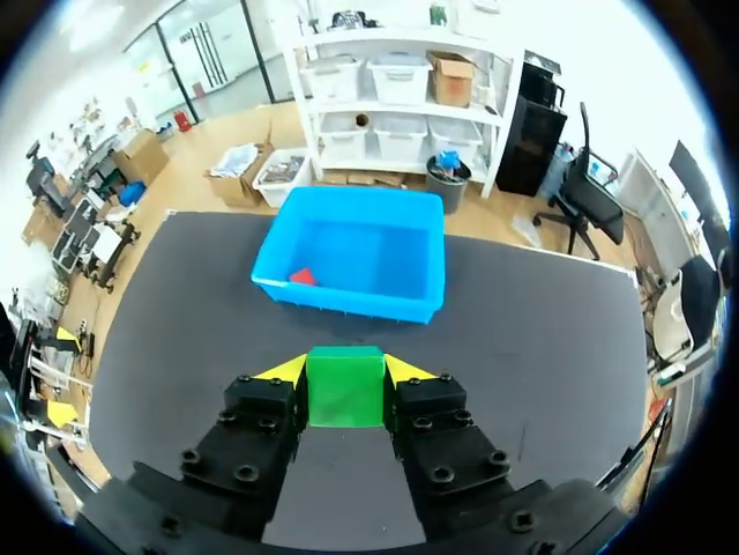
estimated depth of the spot at (x=185, y=165)	6.8 feet
farther item, the spot at (x=520, y=286) vs the spot at (x=251, y=169)	the spot at (x=251, y=169)
depth to the spot at (x=193, y=155)	7.1 feet
